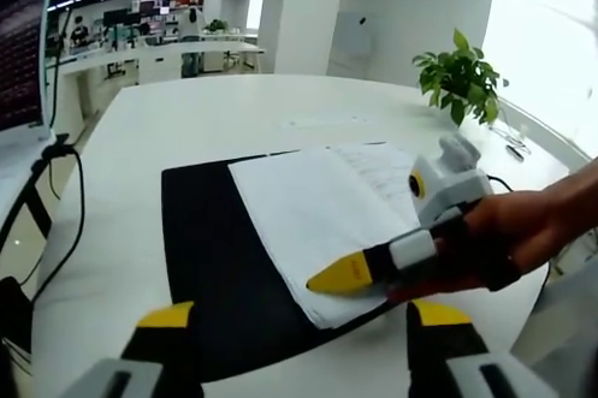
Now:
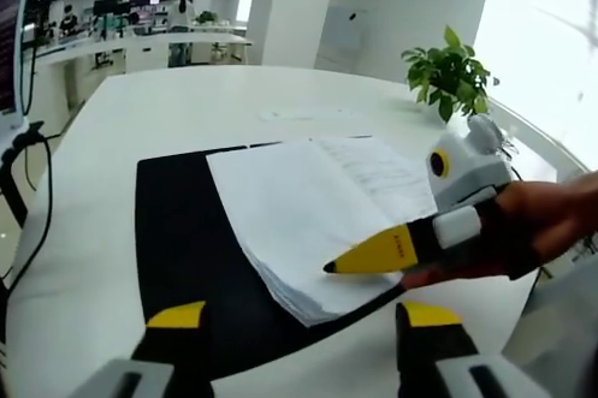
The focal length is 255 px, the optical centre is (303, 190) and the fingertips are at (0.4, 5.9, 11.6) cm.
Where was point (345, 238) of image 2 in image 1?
[362, 242]
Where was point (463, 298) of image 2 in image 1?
[473, 298]
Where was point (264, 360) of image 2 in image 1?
[281, 358]
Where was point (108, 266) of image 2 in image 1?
[135, 271]
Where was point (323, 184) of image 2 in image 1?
[341, 190]
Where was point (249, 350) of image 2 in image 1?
[269, 349]
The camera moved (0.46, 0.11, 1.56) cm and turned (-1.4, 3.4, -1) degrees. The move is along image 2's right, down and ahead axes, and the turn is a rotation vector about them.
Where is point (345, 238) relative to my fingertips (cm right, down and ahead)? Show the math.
In image 1: (362, 242)
Lens distortion: small
With the camera's turn undone = (362, 242) rotated by (1.4, -3.4, 1) degrees = (345, 236)
Shift in y = 236 − 238 = -2 px, too small to triangulate
Depth ≈ 28.4 cm
Right of the camera ≈ 4.9 cm
Down from the camera ≈ 5.6 cm
Offset = (right, down, depth) − fingertips = (4.9, 5.6, 28.4) − (0.4, 5.9, 11.6) = (4.5, -0.3, 16.8) cm
Would the fingertips close on that exact spot? no
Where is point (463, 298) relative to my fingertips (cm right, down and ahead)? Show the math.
In image 1: (473, 298)
Lens distortion: too large to triangulate
Depth ≈ 24.1 cm
Right of the camera ≈ 19.4 cm
Down from the camera ≈ 13.1 cm
Offset = (right, down, depth) − fingertips = (19.4, 13.1, 24.1) − (0.4, 5.9, 11.6) = (19.0, 7.2, 12.5) cm
Would the fingertips close on that exact spot? no
